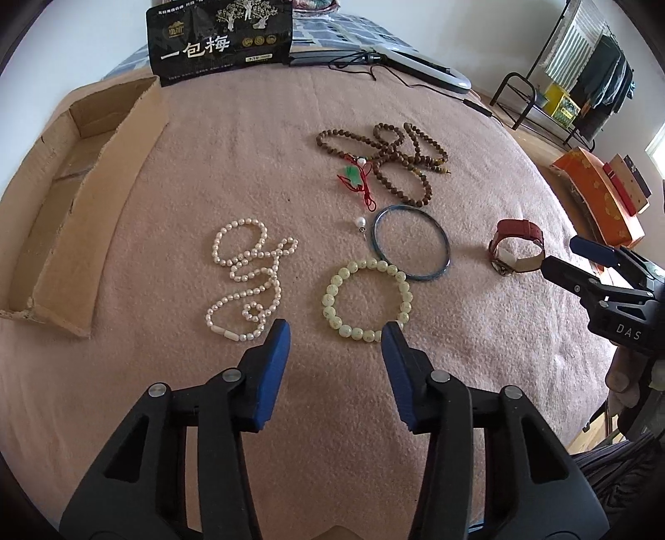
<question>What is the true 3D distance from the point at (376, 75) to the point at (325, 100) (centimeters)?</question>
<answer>That's roughly 17.7 cm.</answer>
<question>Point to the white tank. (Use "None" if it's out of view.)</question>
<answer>None</answer>
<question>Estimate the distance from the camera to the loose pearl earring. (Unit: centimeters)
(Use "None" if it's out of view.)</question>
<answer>The depth is 19.0 cm.</answer>
